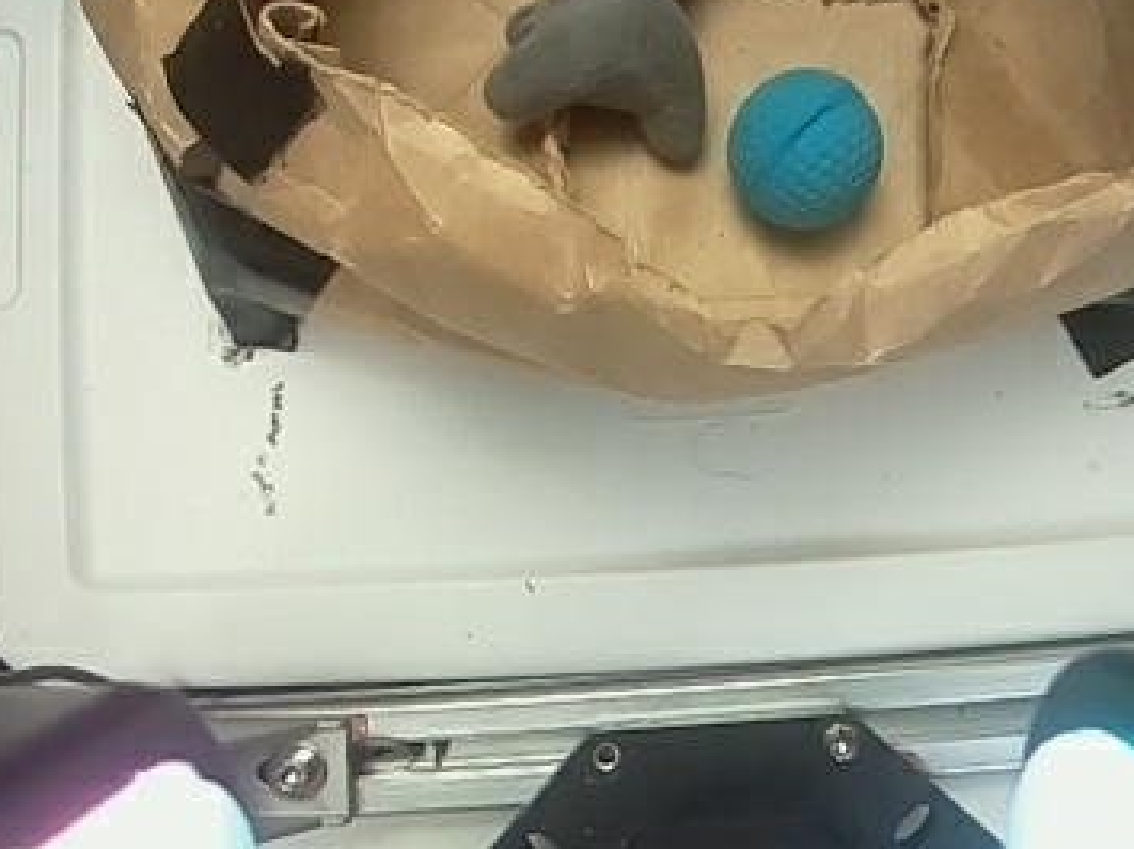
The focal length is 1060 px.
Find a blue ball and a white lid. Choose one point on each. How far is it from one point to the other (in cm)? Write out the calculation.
Blue ball: pixel (802, 148), depth ≈ 26.4 cm
White lid: pixel (680, 507), depth ≈ 28.7 cm
Offset in the image plane ≈ 9.7 cm
Depth offset = 28.7 − 26.4 = 2.3 cm
Distance = √(offset in the image plane² + depth offset²) = √(9.7² + 2.3²) = 10.0 cm
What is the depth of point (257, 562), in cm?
28.8
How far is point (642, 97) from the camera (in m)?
0.271
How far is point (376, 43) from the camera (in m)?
0.300
